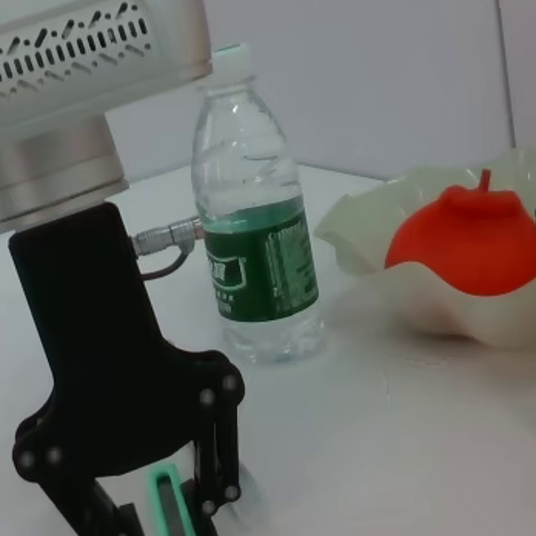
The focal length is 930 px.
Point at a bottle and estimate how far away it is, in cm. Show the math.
Pixel: (244, 171)
Edge pixels: (219, 52), (282, 360)
Apparent size = sqrt((282 - 219)**2 + (360 - 52)**2) = 314 px
Physical size ~ 17.4 cm
Depth = focal length * physical size / apparent size = 930 * 17.4 / 314 = 51.5 cm
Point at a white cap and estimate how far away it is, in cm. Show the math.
Pixel: (231, 60)
Edge pixels: (219, 50), (228, 86)
Apparent size = sqrt((228 - 219)**2 + (86 - 50)**2) = 37 px
Physical size ~ 1.9 cm
Depth = focal length * physical size / apparent size = 930 * 1.9 / 37 = 47.8 cm
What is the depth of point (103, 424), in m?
0.339
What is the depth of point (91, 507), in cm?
34.4
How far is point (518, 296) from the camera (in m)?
0.435
